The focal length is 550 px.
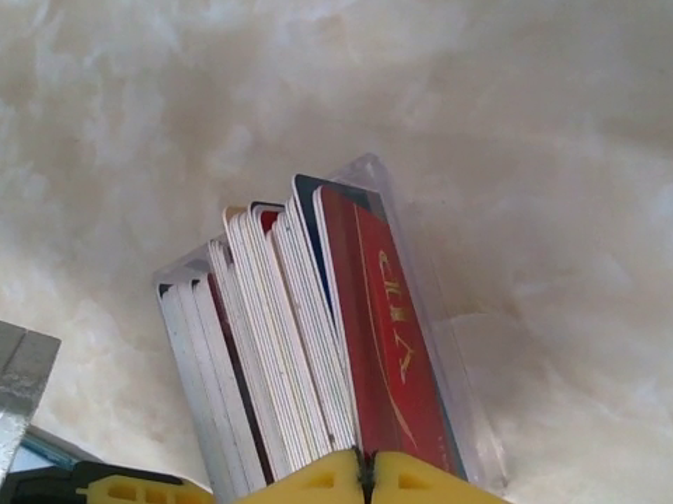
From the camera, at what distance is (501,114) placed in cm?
17.0

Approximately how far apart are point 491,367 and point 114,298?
0.183 m

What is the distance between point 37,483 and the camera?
0.182 m

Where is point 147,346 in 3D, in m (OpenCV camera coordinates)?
(-0.087, 0.044, 0.258)

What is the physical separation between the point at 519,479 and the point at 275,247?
0.111 meters

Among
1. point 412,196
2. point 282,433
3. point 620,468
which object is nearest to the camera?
point 282,433

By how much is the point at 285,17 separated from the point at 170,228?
3.98 inches

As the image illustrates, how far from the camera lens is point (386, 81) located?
0.189 meters

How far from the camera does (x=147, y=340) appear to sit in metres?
0.257

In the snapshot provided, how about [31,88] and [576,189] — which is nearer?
[576,189]

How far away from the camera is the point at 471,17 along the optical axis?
0.173m

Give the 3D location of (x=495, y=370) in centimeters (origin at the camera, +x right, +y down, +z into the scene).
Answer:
(5.1, 3.8, 17.3)

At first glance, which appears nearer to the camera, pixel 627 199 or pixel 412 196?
pixel 627 199

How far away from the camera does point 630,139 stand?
15.1 cm

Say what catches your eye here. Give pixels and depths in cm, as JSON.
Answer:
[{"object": "card holder", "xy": [474, 409], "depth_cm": 17.7}]

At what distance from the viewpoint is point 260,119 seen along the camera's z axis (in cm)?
21.8

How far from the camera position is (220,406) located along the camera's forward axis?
0.504 ft

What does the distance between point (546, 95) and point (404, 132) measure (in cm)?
4.7
